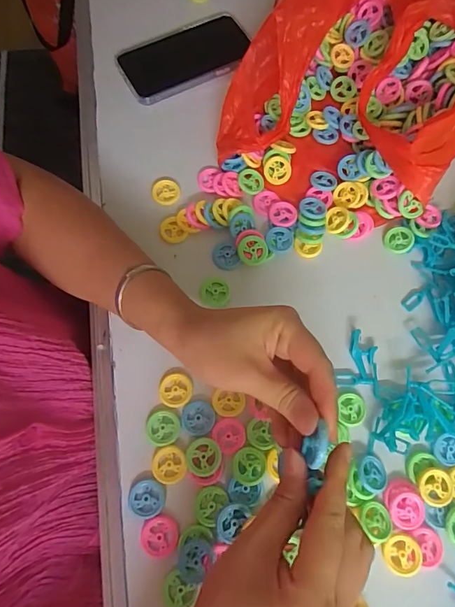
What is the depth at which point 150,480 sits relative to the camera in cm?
34.3

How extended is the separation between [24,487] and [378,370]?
0.304m

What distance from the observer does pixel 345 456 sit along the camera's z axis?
0.235 m

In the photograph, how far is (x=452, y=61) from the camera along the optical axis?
0.395m

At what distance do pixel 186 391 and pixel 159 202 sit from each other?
20.0 centimetres

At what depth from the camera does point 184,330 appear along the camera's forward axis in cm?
28.4

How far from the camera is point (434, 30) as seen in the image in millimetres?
412

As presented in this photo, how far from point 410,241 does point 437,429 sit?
183 millimetres

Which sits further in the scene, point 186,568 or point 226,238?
point 226,238

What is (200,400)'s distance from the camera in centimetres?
36.3

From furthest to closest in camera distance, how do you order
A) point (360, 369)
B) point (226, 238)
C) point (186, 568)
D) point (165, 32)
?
point (165, 32) > point (226, 238) > point (360, 369) > point (186, 568)

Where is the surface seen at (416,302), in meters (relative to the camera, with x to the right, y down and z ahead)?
(0.191, -0.002, 0.386)

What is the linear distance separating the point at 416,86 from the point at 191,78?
0.257 meters

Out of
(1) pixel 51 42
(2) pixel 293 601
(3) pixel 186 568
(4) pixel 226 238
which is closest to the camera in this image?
(2) pixel 293 601

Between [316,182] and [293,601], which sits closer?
[293,601]

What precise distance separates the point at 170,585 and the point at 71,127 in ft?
4.476

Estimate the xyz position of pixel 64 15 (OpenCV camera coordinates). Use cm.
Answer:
(-35.9, -64.3, 89.5)

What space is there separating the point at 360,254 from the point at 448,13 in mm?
257

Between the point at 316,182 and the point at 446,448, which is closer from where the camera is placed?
the point at 446,448

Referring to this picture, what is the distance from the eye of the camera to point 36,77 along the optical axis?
1.284 metres

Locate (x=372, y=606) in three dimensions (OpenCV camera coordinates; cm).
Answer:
(11.5, 23.7, 31.2)

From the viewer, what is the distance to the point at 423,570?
31.5cm

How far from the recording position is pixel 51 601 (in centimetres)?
36.0
